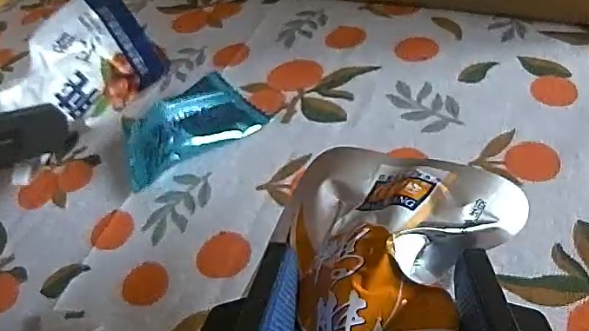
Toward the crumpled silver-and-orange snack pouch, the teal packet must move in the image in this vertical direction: down.
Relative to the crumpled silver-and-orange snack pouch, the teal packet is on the left in the image.
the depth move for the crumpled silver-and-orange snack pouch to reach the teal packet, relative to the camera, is farther
